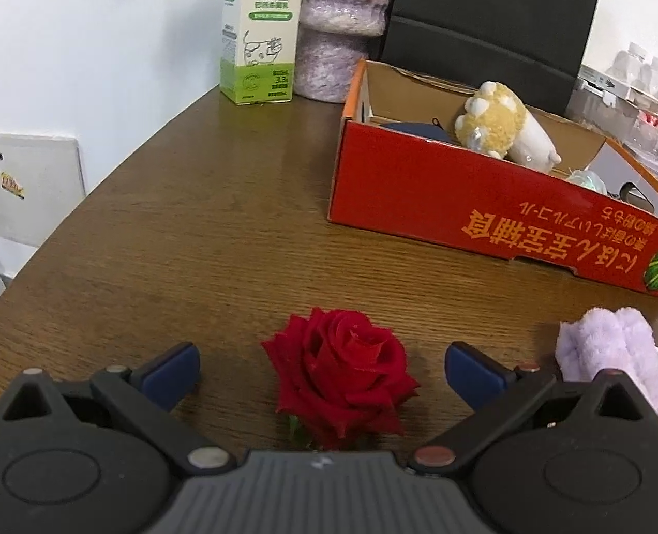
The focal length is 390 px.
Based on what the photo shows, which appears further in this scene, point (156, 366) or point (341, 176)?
point (341, 176)

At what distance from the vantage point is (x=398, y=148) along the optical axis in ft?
0.677

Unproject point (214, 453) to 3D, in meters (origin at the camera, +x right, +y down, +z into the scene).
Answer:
(-0.020, 0.034, 0.062)

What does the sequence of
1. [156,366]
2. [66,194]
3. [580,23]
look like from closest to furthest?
[156,366]
[580,23]
[66,194]

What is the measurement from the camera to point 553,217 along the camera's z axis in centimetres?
21.9

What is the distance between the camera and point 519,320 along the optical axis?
207mm

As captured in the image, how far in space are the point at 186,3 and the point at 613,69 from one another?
70.6 cm

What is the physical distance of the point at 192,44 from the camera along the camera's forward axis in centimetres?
51.0

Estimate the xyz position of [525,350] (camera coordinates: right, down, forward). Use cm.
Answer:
(10.9, 4.7, 19.0)

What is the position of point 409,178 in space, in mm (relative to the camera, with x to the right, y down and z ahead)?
(47, -52, 219)

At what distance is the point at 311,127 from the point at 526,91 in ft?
0.933

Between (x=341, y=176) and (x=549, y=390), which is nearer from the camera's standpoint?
(x=549, y=390)

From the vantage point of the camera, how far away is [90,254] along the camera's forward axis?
196 millimetres

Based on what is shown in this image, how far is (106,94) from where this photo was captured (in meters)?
0.567

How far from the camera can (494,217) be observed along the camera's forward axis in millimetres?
227

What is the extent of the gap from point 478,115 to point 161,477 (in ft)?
1.175

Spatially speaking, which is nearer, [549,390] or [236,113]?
[549,390]

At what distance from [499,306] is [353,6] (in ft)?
1.186

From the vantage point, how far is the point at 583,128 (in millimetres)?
373

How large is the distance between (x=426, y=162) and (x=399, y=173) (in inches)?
0.68

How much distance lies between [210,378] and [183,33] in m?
0.569

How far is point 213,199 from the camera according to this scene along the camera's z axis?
0.832 ft

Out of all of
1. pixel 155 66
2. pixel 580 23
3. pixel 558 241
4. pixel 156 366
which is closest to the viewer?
pixel 156 366
